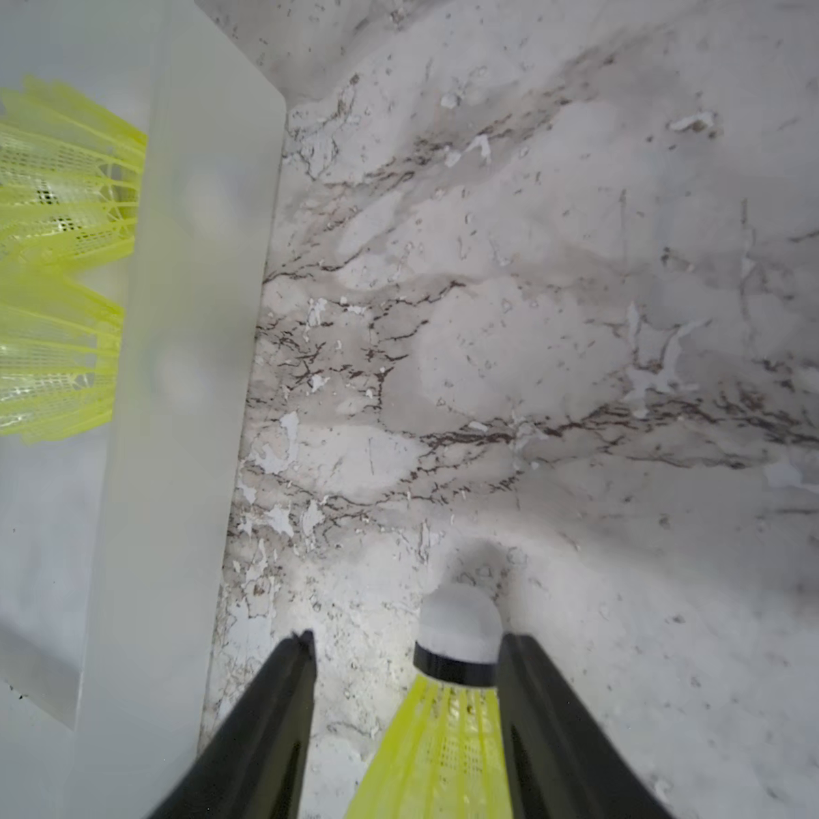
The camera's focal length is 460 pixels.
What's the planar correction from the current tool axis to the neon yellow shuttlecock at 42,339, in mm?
Left by 125 mm / up by 36 mm.
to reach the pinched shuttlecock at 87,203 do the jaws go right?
No.
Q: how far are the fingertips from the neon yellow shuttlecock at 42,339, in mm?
159 mm.
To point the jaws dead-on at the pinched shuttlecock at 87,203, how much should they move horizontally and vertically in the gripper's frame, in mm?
Left by 110 mm / up by 76 mm.
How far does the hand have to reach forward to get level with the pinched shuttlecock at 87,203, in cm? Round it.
11 cm.
